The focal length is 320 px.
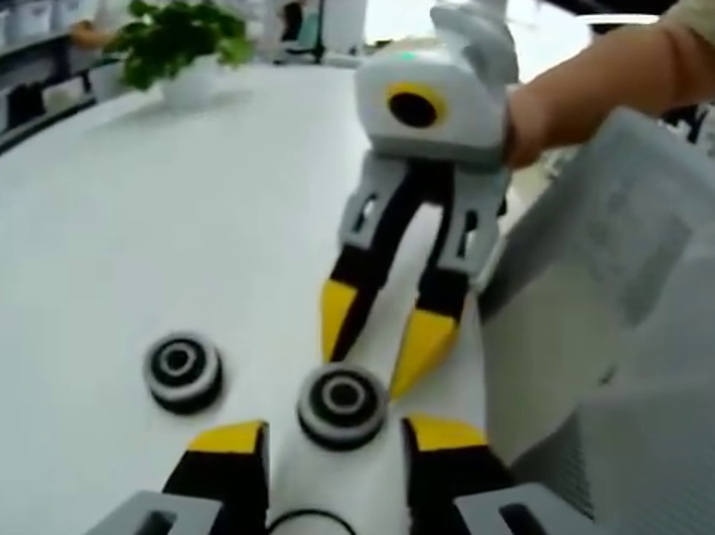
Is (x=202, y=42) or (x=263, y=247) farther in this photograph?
(x=202, y=42)

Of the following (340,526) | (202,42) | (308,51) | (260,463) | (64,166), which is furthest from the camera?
(308,51)

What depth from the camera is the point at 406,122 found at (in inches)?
5.61

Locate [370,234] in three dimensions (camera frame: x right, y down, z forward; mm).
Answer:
(7, -18, 174)

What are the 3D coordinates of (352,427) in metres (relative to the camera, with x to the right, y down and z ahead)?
(-0.001, 0.072, 0.132)

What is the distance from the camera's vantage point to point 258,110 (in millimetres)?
590

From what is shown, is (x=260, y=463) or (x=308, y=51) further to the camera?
(x=308, y=51)

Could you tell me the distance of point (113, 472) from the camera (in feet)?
0.327

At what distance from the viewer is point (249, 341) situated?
17.9cm

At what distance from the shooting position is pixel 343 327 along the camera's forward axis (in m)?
0.166

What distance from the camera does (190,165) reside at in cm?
35.9

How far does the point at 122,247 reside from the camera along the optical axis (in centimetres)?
22.5

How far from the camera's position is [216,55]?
579 millimetres

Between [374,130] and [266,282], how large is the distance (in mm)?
126

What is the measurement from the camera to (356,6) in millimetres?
3653

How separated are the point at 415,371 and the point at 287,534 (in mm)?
98

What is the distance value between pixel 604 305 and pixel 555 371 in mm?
53

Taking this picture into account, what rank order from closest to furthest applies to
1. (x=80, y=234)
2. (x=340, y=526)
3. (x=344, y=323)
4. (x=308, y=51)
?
1. (x=340, y=526)
2. (x=344, y=323)
3. (x=80, y=234)
4. (x=308, y=51)

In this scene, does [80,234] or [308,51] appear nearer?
[80,234]

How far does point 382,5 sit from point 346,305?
5312mm

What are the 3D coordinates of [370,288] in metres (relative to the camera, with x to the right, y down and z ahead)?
(0.007, 0.011, 0.175)

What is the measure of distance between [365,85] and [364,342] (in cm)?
14.3

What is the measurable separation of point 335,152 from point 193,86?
0.462 m
